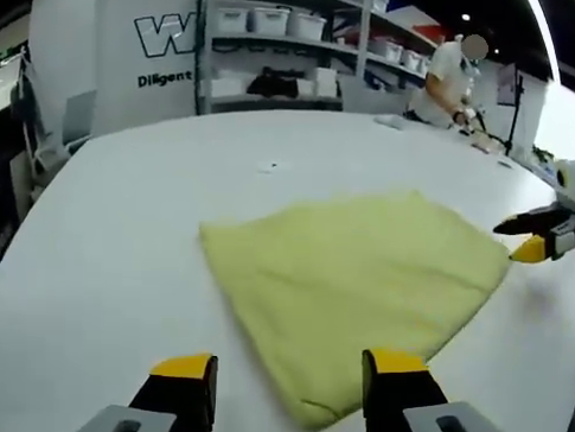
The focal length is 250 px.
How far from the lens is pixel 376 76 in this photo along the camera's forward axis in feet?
9.761

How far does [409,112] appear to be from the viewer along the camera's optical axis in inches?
62.30

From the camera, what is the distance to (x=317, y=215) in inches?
11.87

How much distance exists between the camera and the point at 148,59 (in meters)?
1.766

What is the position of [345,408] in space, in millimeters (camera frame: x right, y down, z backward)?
(38, 117, -119)

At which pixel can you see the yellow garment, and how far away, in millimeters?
[351,278], 215 millimeters

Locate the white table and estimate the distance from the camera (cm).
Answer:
(108, 254), 22.0 cm

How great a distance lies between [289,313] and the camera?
179 mm

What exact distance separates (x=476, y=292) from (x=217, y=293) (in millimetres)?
267

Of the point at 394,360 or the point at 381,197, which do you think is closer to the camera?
the point at 394,360

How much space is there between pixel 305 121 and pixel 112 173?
24.53 inches

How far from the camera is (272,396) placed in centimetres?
12.7

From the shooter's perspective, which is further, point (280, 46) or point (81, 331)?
point (280, 46)

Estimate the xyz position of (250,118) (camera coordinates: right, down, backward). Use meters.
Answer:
(-0.123, -0.337, -0.812)

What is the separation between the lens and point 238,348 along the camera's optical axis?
0.511 ft

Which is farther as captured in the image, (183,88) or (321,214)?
(183,88)

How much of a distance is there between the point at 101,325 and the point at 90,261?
0.306 ft

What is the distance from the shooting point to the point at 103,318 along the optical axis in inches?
6.12

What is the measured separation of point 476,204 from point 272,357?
1.622 feet
